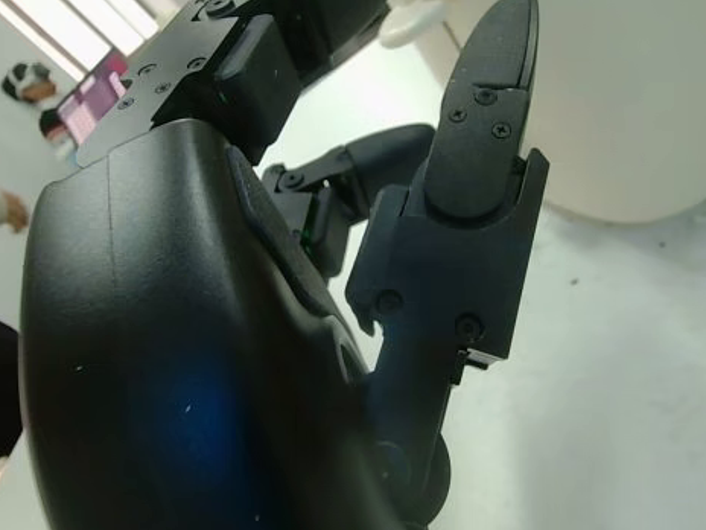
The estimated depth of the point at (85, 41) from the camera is 11.5 ft.
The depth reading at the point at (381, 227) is 0.3 ft.
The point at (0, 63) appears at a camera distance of 9.2 ft.
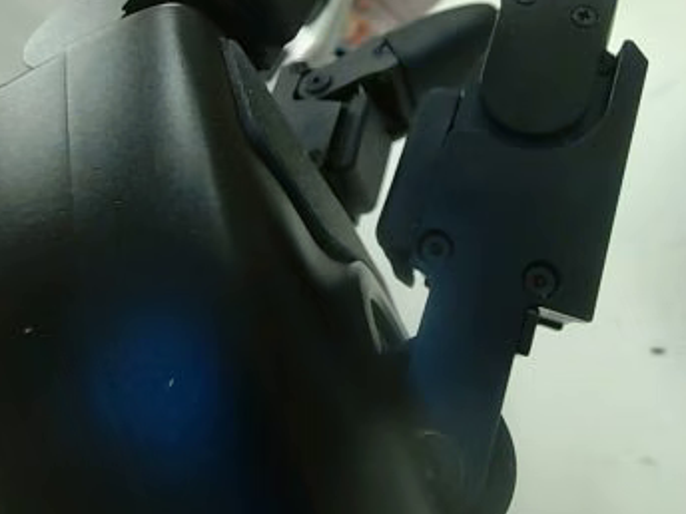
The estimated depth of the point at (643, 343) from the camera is 0.7 ft.
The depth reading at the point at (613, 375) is 0.7 ft.
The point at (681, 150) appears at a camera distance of 0.8 ft.
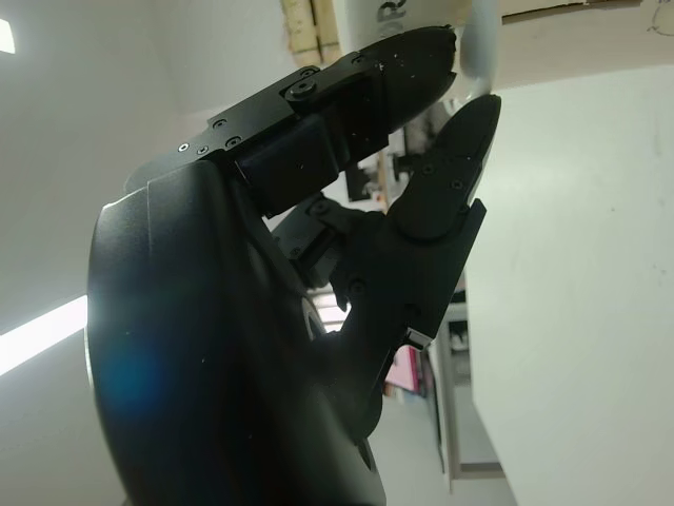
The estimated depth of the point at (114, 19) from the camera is 7.7 ft.
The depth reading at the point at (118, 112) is 7.9 ft.
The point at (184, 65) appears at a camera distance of 10.0 ft.
